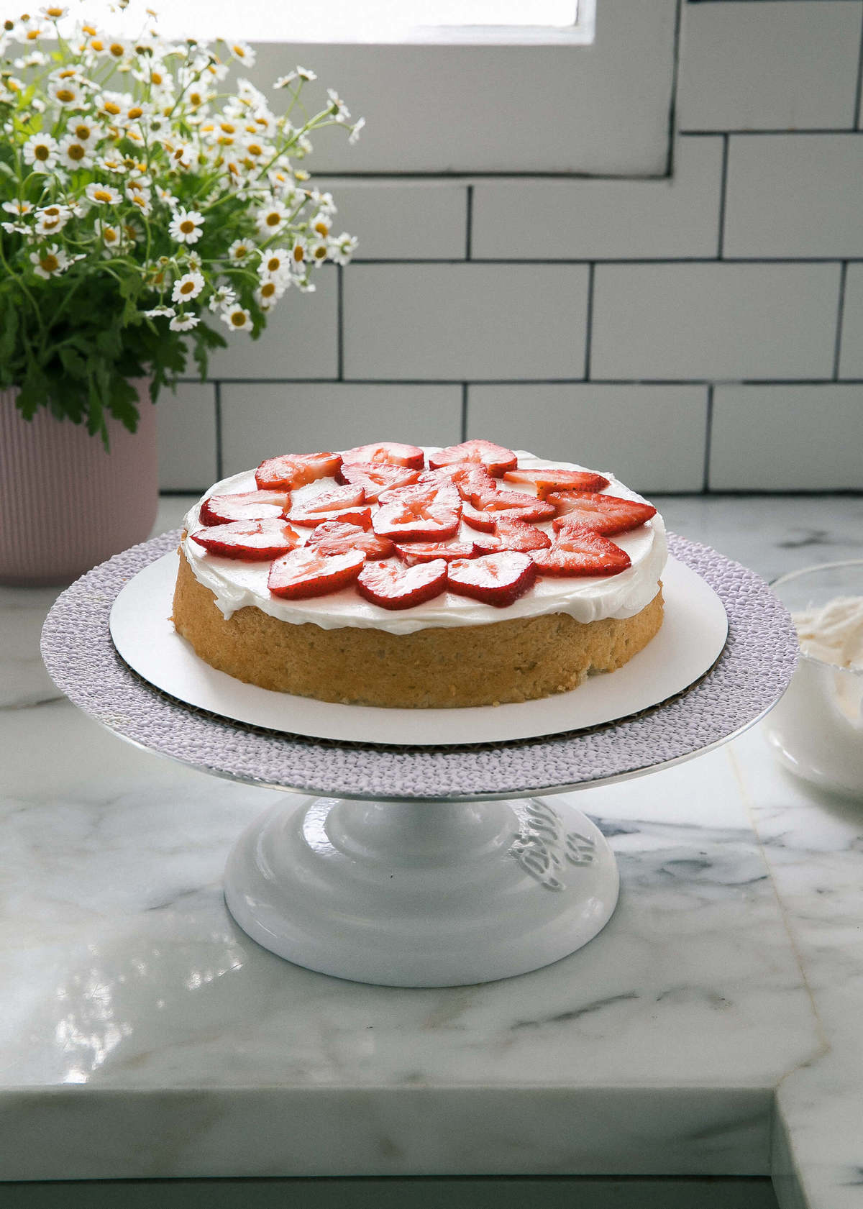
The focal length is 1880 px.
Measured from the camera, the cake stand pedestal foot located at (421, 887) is 0.785m away.
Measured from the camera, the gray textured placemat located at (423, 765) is 0.689m away.
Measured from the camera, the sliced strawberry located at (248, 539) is 0.788m away.
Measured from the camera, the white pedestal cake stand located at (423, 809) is 0.797m away.
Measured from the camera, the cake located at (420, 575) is 0.748m away.
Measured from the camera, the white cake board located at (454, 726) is 0.721m away.
